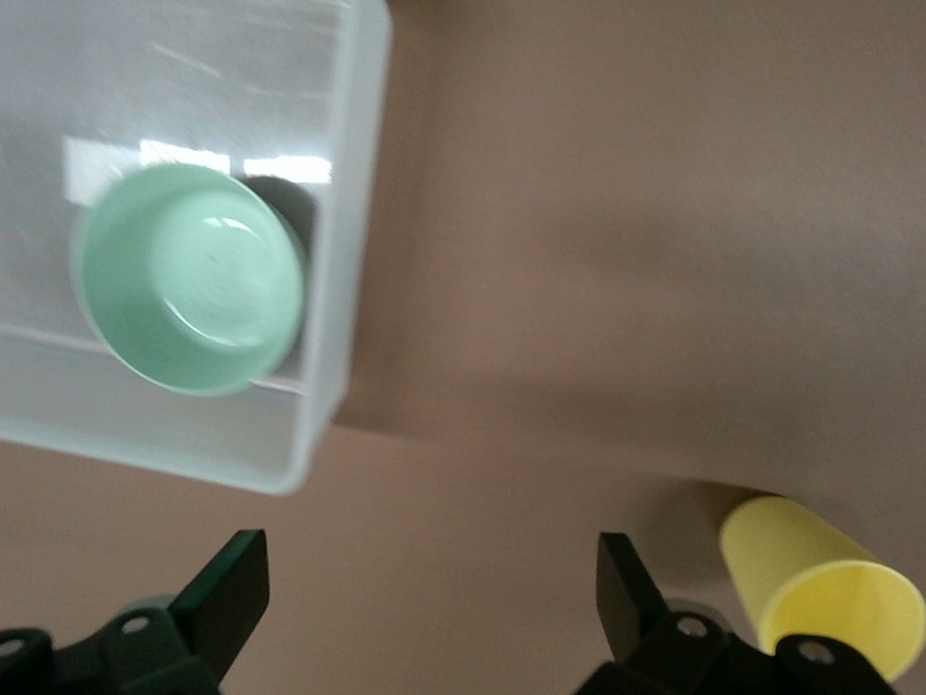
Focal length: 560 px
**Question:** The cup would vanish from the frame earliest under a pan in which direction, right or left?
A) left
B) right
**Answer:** A)

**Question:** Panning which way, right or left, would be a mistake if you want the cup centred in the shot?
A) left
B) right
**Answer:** A)

